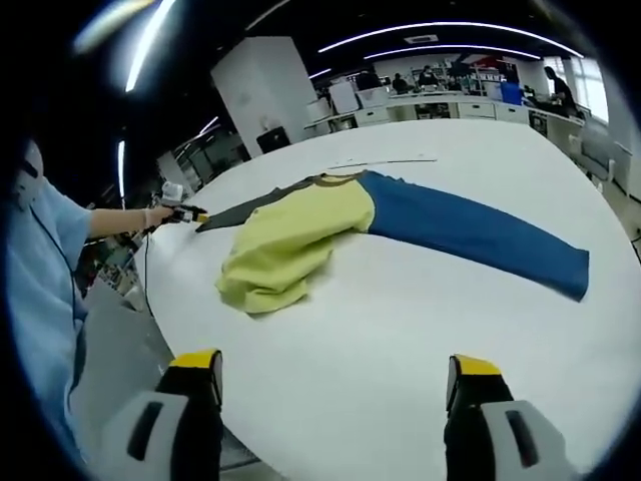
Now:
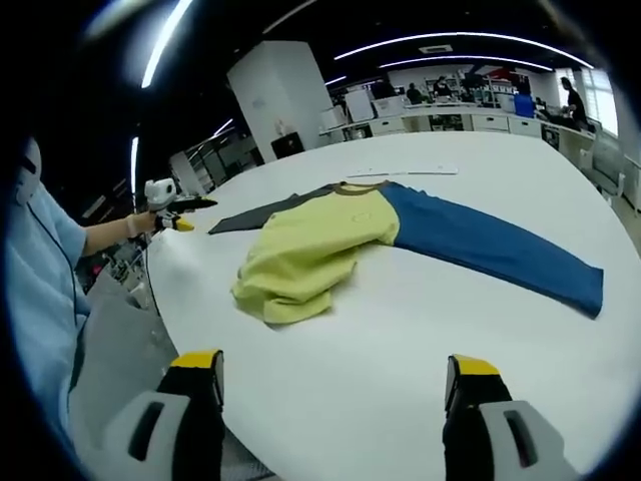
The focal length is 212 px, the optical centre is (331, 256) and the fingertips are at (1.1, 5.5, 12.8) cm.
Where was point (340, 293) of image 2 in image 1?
[316, 280]
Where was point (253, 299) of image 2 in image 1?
[235, 291]
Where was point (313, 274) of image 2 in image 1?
[291, 263]
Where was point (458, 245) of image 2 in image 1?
[435, 230]
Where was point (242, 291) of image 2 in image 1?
[225, 284]
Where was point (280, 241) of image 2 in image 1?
[261, 234]
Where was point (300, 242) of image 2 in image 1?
[280, 234]
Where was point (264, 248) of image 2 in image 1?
[246, 242]
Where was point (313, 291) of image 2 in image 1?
[290, 280]
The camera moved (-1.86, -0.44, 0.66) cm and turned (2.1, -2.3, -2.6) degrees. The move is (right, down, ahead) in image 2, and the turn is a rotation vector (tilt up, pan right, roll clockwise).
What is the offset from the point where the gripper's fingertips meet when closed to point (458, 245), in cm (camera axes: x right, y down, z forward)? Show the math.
Same point in image 1: (435, 230)
Lens distortion: too large to triangulate
Depth by eye ≈ 23.2 cm
Right of the camera ≈ 16.0 cm
Down from the camera ≈ -1.5 cm
From the fingertips = (right, down, depth) - fingertips = (16.0, -1.5, 23.2) - (1.1, 5.5, 12.8) = (14.9, -7.0, 10.4) cm
Between the fingers? no
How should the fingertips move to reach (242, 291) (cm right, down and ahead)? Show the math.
Same point in image 1: (225, 284)
Lens distortion: small
Without the rotation = (225, 284) rotated by (-2.1, 2.3, 2.6) degrees = (234, 287)
Disparity in x = 234 - 242 = -8 px, too small to triangulate
Depth by eye ≈ 25.9 cm
Right of the camera ≈ -11.6 cm
Down from the camera ≈ 4.5 cm
From the fingertips = (right, down, depth) - fingertips = (-11.6, 4.5, 25.9) - (1.1, 5.5, 12.8) = (-12.7, -1.0, 13.1) cm
Between the fingers? no
